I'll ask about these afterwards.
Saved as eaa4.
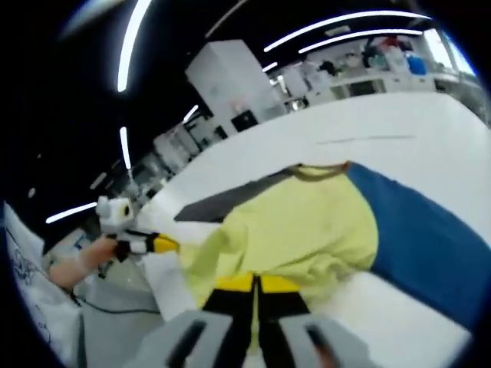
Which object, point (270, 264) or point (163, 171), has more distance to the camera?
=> Point (163, 171)
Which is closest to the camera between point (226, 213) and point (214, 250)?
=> Point (214, 250)
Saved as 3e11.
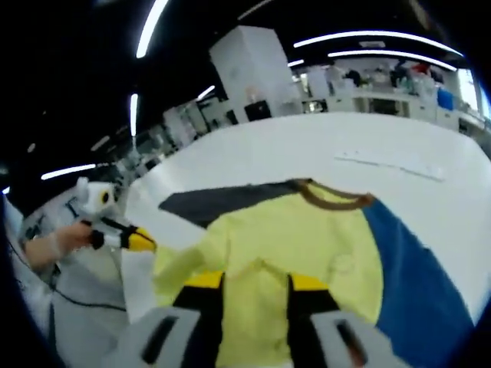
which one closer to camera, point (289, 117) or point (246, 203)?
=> Point (246, 203)
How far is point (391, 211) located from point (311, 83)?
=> 234.6 cm
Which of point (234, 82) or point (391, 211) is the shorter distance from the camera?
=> Point (391, 211)
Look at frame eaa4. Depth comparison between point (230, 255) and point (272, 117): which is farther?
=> Point (272, 117)
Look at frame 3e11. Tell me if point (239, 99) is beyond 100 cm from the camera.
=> Yes
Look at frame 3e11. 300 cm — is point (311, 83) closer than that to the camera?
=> Yes
